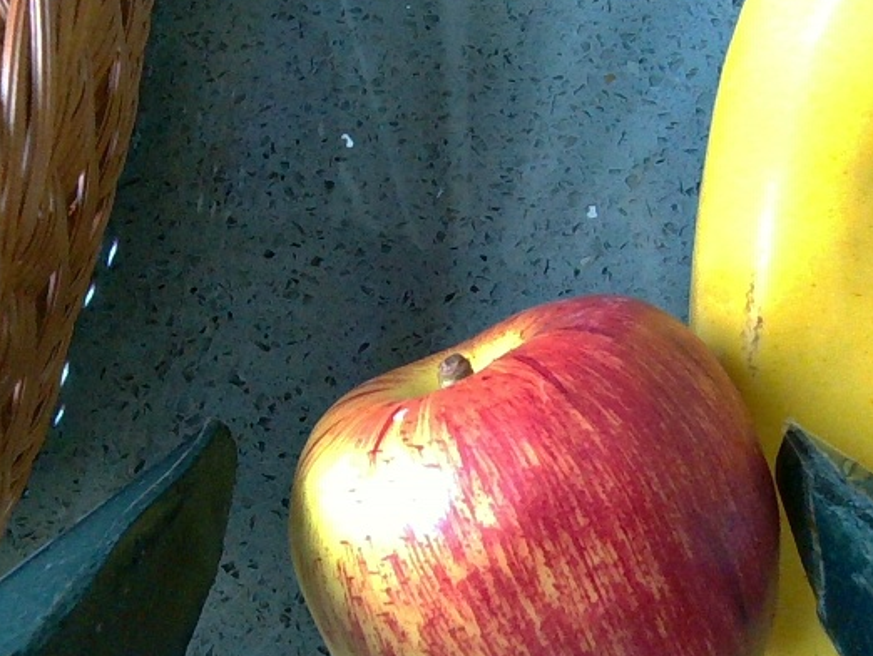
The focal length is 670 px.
Approach-axis distance from fingertips to the banana at pixel (833, 230), please. Give it in cm. 2.6
The banana at pixel (833, 230): lateral and vertical shift needed to align the TCP? Give it in cm. Positive means right and up. [5.8, 2.4]
How far is the apple at pixel (541, 499) from where the fingertips are? Give it in cm. 2.5
